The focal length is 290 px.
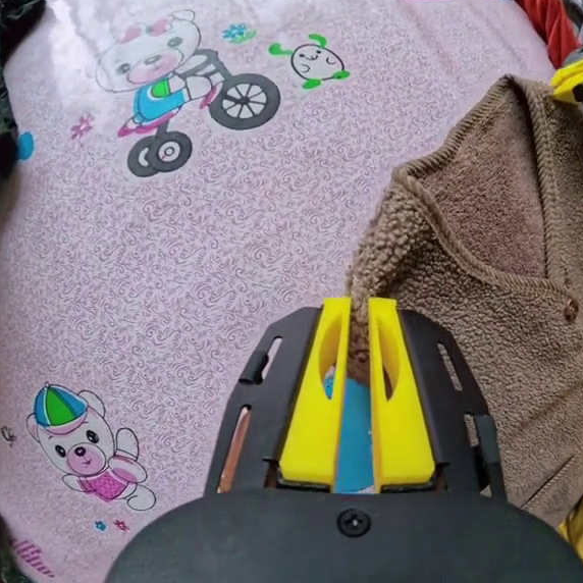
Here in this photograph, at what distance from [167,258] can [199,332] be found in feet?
0.203

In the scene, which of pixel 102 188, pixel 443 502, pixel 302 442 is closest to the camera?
pixel 443 502

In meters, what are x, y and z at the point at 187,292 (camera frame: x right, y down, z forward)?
(-0.081, 0.000, 0.216)

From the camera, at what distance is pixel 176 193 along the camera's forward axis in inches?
8.35

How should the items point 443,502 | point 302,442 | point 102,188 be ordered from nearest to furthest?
point 443,502 < point 302,442 < point 102,188

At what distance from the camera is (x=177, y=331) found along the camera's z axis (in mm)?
217

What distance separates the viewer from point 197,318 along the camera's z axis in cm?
21.8

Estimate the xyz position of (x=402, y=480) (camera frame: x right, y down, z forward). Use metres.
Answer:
(0.025, 0.046, 0.056)

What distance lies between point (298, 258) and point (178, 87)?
0.185 metres

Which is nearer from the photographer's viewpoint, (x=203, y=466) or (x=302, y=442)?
(x=302, y=442)

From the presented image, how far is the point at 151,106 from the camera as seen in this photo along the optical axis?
204mm

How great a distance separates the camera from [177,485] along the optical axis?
0.720ft

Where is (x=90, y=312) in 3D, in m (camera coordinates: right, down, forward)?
(-0.167, 0.015, 0.207)

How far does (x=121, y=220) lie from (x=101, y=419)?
16.6 centimetres

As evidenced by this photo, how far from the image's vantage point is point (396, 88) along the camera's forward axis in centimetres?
22.6

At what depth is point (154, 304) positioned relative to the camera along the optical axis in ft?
0.701

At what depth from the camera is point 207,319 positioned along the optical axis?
8.63 inches

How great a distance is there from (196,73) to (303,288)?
213mm

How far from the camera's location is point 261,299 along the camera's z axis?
0.733ft

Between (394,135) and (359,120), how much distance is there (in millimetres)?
36

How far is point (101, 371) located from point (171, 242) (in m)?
0.122

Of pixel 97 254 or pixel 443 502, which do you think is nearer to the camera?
pixel 443 502
